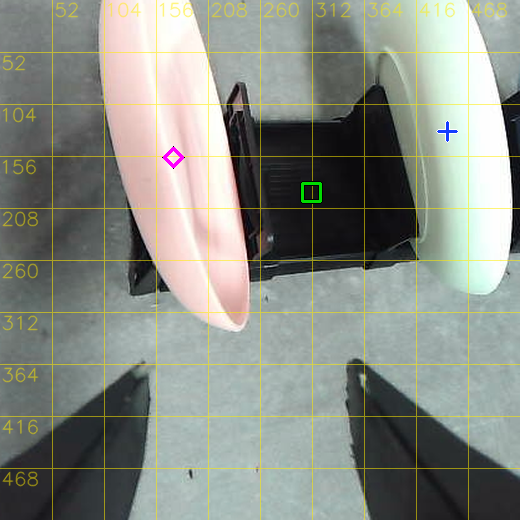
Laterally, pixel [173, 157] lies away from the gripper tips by three centimetres to the left.
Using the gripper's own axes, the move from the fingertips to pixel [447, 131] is ten centimetres to the right, two centimetres up and eighteen centimetres forward.
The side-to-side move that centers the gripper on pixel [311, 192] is four centimetres to the right.
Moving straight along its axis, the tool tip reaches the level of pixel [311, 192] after thirty centimetres.
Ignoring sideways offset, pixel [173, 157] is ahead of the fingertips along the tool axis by ten centimetres.
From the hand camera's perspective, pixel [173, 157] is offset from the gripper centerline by three centimetres up.
